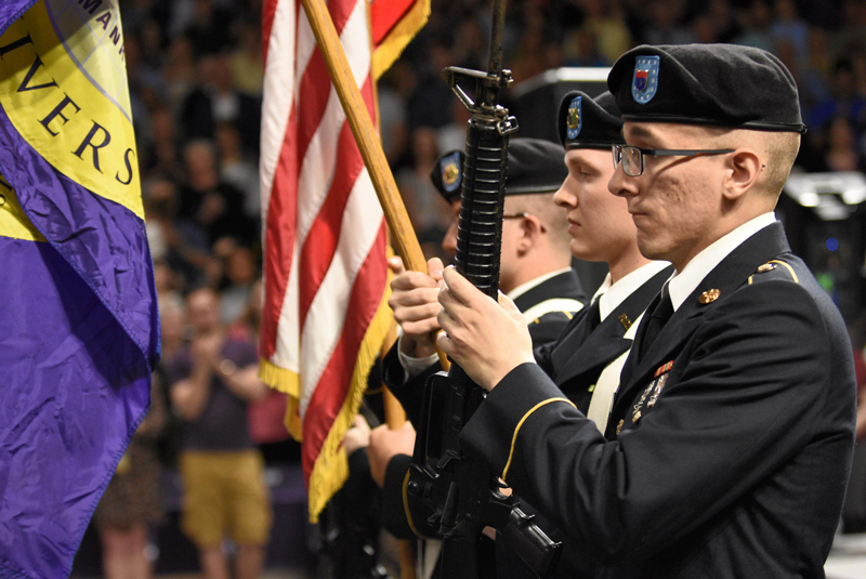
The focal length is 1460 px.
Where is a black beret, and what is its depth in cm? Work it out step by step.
Pixel: (707, 88)
Edge pixels: (607, 77), (798, 99)
Size in pixels = sqrt((798 - 607)^2 + (99 - 77)^2) = 192 px
True size ≈ 22.6 cm
Depth = focal length * true size / size in pixels = 1460 * 22.6 / 192 = 171.9 cm
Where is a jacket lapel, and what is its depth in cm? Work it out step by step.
Pixel: (696, 311)
Edge pixels: (612, 421), (781, 224)
Size in pixels = sqrt((781 - 612)^2 + (421 - 224)^2) = 260 px
True size ≈ 30.9 cm
Depth = focal length * true size / size in pixels = 1460 * 30.9 / 260 = 173.5 cm
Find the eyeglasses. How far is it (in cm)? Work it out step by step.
Pixel: (639, 153)
Edge pixels: (614, 159), (734, 149)
Size in pixels = sqrt((734 - 614)^2 + (159 - 149)^2) = 120 px
True size ≈ 14.6 cm
Depth = focal length * true size / size in pixels = 1460 * 14.6 / 120 = 177.6 cm
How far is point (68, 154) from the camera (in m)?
2.105
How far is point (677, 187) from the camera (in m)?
1.735
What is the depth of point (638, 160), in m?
1.759
